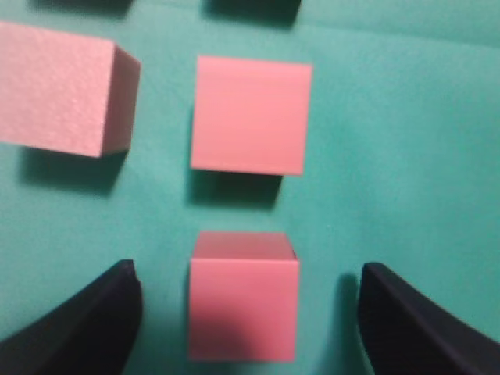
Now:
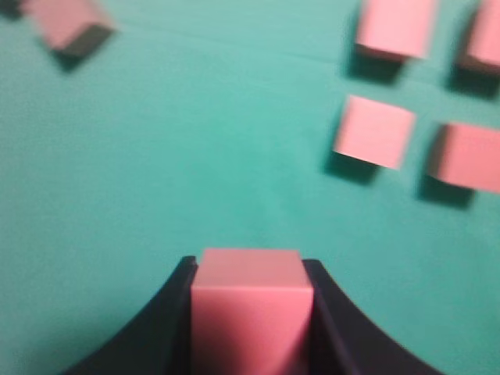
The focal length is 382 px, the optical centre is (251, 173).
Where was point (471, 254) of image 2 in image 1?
hidden
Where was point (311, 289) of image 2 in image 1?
on the gripper
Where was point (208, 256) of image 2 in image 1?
moved
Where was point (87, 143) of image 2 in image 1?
out of view
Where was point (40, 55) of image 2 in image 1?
out of view
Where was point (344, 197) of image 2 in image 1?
[66, 222]
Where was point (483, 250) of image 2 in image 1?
[307, 271]
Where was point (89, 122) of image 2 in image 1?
out of view
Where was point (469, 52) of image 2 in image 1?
out of view
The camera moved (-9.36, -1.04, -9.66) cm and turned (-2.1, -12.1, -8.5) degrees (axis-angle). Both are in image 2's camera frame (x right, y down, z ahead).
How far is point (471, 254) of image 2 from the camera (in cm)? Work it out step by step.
Same point in image 1: hidden, so can't triangulate
Depth ≈ 23.1 cm
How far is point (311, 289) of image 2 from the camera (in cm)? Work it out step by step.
Same point in image 1: it moves with the camera, so can't triangulate
Depth ≈ 9.6 cm
